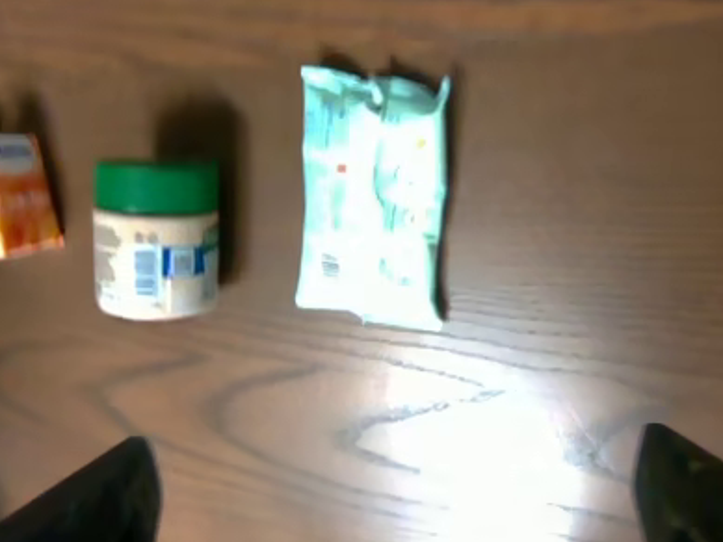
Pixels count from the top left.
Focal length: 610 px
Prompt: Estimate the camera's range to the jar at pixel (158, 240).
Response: about 315 millimetres

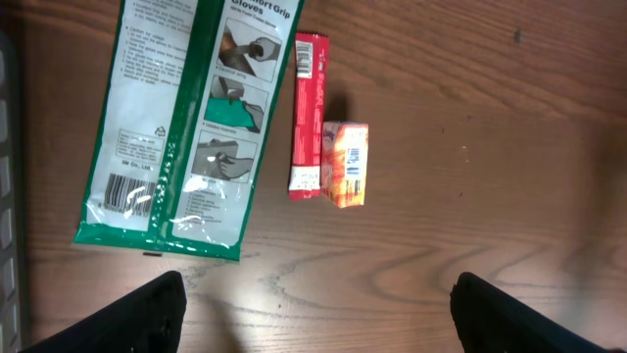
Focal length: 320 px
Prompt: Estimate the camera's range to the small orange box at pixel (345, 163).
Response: about 279 millimetres

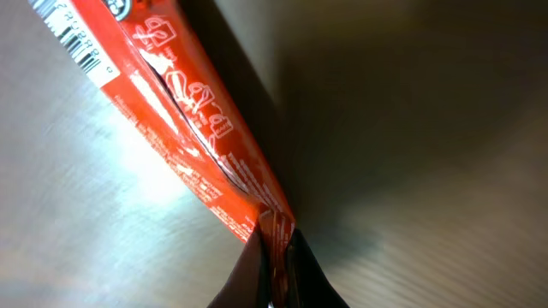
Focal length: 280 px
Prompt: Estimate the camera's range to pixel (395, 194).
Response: about 92 millimetres

